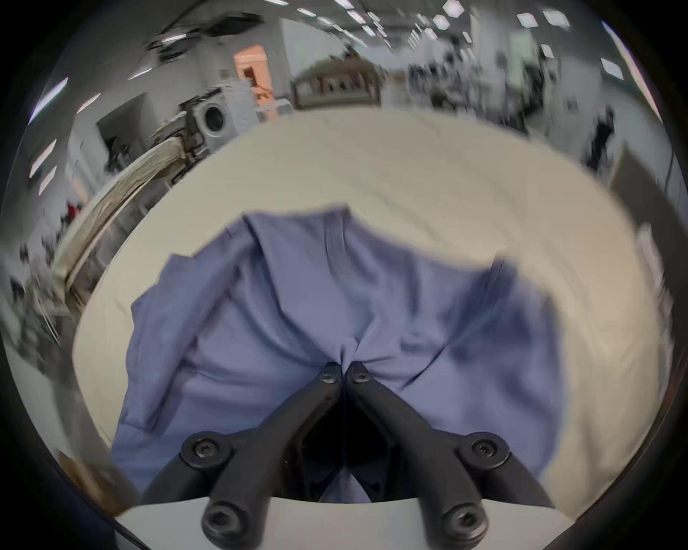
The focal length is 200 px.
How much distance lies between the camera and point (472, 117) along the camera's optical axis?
2.065 metres

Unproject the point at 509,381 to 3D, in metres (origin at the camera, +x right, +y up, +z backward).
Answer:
(0.125, -0.081, -0.106)

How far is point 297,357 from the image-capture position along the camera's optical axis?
129 millimetres

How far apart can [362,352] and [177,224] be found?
0.387m

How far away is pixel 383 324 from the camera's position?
138 millimetres

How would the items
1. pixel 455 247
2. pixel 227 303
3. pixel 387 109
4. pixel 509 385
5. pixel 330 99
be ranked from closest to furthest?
pixel 509 385 → pixel 227 303 → pixel 455 247 → pixel 387 109 → pixel 330 99

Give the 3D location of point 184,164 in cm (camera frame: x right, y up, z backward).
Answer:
(-178.5, 123.7, -157.6)

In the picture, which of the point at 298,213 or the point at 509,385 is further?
the point at 298,213

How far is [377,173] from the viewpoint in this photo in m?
0.291

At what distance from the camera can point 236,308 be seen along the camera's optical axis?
152 mm

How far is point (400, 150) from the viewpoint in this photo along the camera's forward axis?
0.344m

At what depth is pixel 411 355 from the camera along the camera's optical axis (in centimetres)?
13.1

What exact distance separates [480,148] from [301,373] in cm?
59.7

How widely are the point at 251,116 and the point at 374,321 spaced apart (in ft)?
9.704

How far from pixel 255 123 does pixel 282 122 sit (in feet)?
7.094

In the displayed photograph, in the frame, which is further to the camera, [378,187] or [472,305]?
[378,187]

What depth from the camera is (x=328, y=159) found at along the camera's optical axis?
0.337m

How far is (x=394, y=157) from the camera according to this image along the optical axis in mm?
324

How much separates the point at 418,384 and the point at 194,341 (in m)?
0.178

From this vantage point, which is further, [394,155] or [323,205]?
[394,155]

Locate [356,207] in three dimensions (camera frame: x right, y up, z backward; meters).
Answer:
(0.014, 0.085, -0.245)

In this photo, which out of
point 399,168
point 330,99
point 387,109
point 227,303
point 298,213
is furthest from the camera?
point 330,99

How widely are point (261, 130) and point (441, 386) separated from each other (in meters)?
0.876
